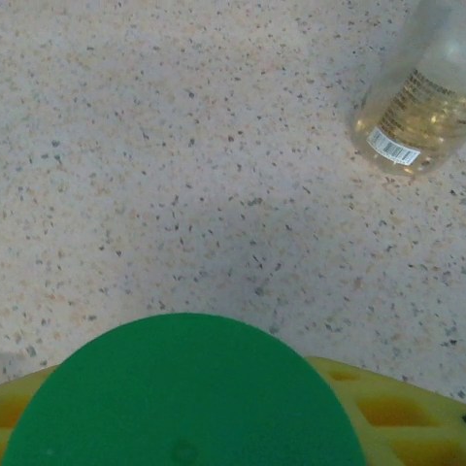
[request] The bottle near 440,86, left of the hand or right of it?
[reply] right
[request] Can you tell me the distance from the gripper's fingers to the green cap near 174,388?
[reply] 0.045 metres
[request] how far is the bottle near 440,86 off the gripper line vertically in the hand cam
[reply] 0.060 metres up
[request] If the end effector travels 0.15 metres straight along where it's pointed, does it stop short of the bottle near 440,86? Write 1 for yes and 0 for no.
[reply] 0
